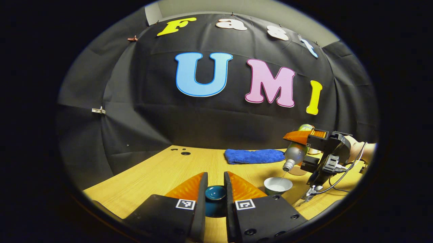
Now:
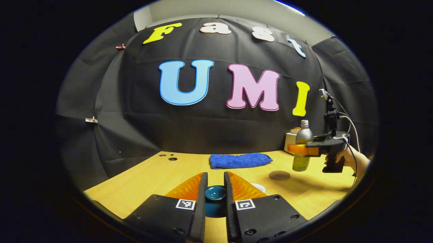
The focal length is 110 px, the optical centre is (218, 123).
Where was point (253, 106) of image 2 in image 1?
[270, 101]
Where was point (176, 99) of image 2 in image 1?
[193, 90]
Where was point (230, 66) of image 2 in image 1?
[248, 60]
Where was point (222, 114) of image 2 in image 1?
[240, 108]
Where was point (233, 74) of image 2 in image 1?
[252, 68]
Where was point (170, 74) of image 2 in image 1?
[187, 65]
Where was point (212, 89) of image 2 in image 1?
[230, 82]
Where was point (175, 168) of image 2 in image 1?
[189, 163]
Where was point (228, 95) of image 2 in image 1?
[246, 88]
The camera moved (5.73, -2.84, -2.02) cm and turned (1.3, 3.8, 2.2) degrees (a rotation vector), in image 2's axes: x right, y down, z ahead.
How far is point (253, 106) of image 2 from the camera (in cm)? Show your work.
In image 1: (270, 101)
Lens distortion: too large to triangulate
Depth ≈ 66.7 cm
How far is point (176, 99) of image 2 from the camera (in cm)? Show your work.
In image 1: (193, 90)
Lens distortion: too large to triangulate
Depth ≈ 58.1 cm
